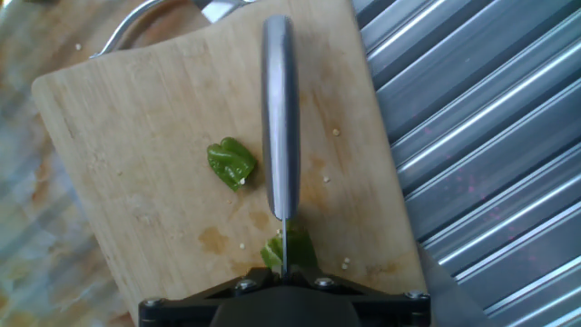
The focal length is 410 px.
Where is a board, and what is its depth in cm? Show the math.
Position in the image: (138, 107)
Edges: (87, 213), (385, 134)
Apparent size = sqrt((385 - 87)**2 + (213 - 134)**2) = 308 px
Real size ~ 23.3 cm
Depth = focal length * real size / apparent size = 410 * 23.3 / 308 = 31.0 cm
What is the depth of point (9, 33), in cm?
30.4
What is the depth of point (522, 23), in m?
0.269
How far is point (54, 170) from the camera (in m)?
0.331
